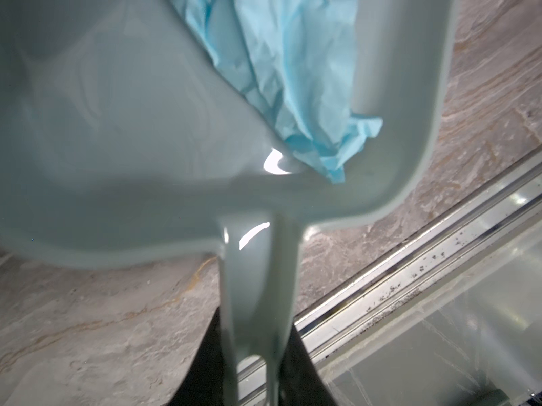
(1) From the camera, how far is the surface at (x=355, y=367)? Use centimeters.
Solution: ~21.1cm.
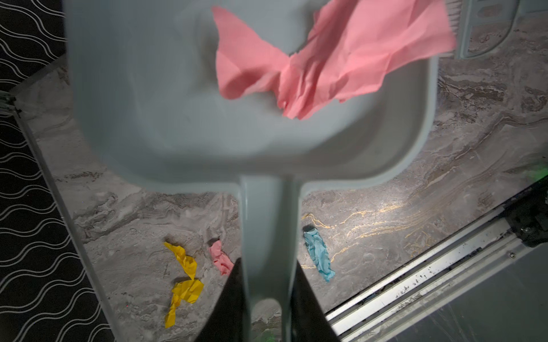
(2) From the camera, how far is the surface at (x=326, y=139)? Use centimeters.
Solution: ~8.7cm.
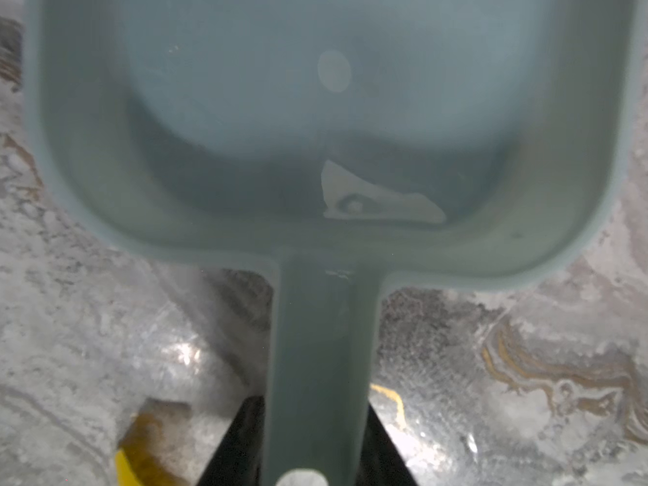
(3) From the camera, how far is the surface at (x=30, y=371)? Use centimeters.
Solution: ~9.1cm.
